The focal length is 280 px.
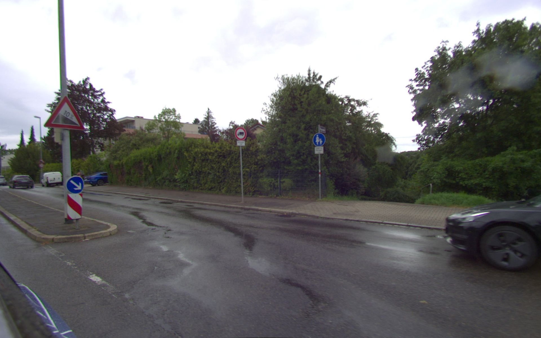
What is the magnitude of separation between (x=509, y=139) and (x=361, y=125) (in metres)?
9.05

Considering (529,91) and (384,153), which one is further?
(384,153)

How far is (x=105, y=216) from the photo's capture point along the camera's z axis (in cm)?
964

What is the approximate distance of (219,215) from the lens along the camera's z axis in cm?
1601

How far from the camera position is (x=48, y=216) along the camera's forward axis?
8995mm

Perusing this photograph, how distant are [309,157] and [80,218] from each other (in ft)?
30.7

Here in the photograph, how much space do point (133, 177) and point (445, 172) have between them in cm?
2356

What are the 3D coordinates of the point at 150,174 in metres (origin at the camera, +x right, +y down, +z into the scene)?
(-9.05, 0.49, 22.00)

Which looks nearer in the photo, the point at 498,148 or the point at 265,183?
the point at 265,183

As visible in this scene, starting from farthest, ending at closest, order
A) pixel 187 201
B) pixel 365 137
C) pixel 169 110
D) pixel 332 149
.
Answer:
1. pixel 169 110
2. pixel 365 137
3. pixel 332 149
4. pixel 187 201

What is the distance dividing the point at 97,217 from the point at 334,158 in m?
11.8

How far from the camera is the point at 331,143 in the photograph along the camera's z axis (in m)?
14.6

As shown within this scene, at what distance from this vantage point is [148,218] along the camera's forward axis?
71.0 ft

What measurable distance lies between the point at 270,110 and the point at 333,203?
7300 millimetres

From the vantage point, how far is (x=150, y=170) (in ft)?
69.4

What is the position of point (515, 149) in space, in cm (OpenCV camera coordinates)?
(1424, -101, 1608)

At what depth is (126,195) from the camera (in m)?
18.6

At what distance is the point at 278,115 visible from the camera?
15.0 metres

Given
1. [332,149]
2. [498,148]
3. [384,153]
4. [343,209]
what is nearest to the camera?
[343,209]

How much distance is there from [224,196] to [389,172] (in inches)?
685

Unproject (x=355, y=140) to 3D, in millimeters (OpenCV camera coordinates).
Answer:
(6010, -1808, 19021)

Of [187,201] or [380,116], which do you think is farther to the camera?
[380,116]

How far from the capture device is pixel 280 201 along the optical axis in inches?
492
